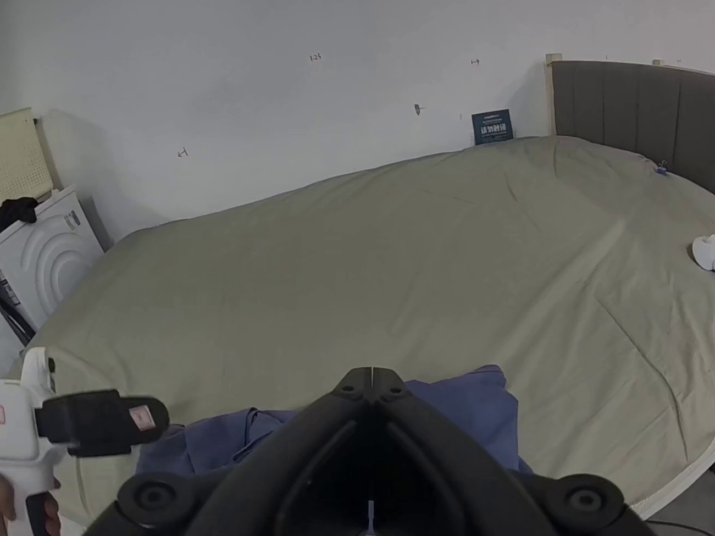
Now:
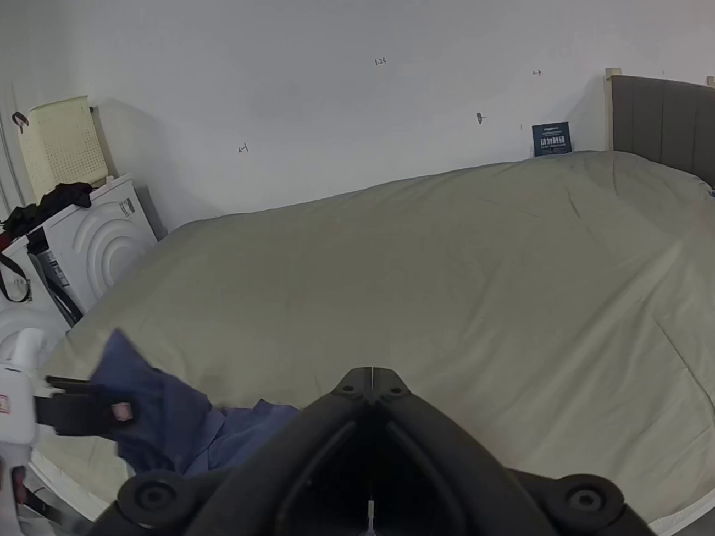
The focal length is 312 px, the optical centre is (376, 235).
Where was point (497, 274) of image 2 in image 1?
[429, 262]
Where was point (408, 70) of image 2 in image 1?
[344, 64]
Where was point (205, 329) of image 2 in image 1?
[145, 337]
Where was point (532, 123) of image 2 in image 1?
[471, 113]
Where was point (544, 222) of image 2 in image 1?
[480, 208]
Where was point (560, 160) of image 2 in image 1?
[501, 147]
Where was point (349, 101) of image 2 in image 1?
[285, 99]
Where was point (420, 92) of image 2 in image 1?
[357, 86]
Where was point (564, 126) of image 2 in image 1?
[505, 114]
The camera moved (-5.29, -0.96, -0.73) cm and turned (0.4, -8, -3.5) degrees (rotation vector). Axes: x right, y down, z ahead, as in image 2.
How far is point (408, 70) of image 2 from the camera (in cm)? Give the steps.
In image 1: (344, 64)
Lens distortion: too large to triangulate
Estimated depth ≈ 106.0 cm
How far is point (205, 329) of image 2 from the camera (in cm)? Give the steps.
In image 1: (145, 337)
Lens distortion: too large to triangulate
Estimated depth ≈ 57.0 cm
